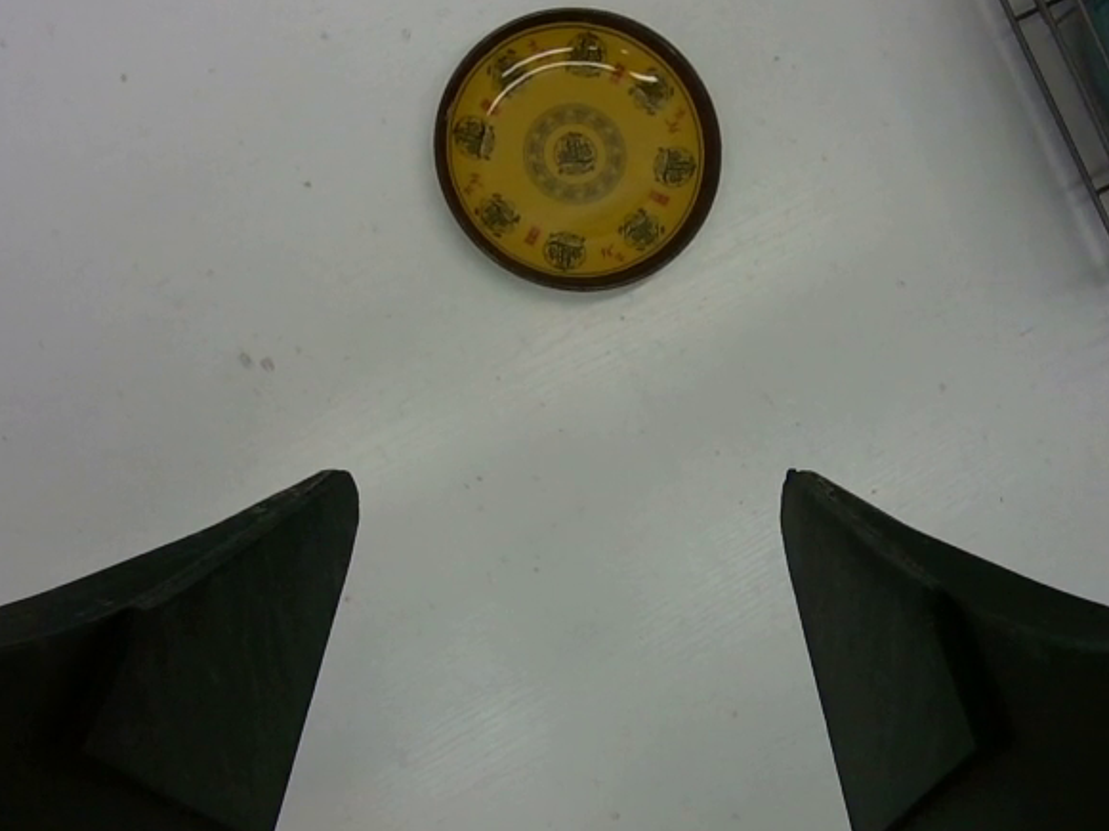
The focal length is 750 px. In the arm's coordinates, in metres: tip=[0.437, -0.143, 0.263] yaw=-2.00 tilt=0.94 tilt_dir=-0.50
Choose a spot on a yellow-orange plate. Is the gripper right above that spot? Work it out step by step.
Yellow-orange plate: at (577, 148)
Going straight down, the gripper lands at: (540, 459)
Error right in the image ~ 0.020 m
Error up in the image ~ 0.168 m
Image right, in the arm's axes = (cos(yaw), sin(yaw)) = (cos(-2.00), sin(-2.00)) = (-0.416, -0.909)
Image up, in the arm's axes = (-sin(yaw), cos(yaw)) = (0.909, -0.416)
Move = error right * image right + error up * image up = 0.020 * (-0.416, -0.909) + 0.168 * (0.909, -0.416) = (0.144, -0.088) m
Target = tip + move = (0.437, -0.143) + (0.144, -0.088) = (0.581, -0.231) m
Length of the move = sqrt(0.144**2 + (-0.088)**2) = 0.169 m
Lined up (within 0.02 m)? 0.169 >= 0.02, so no
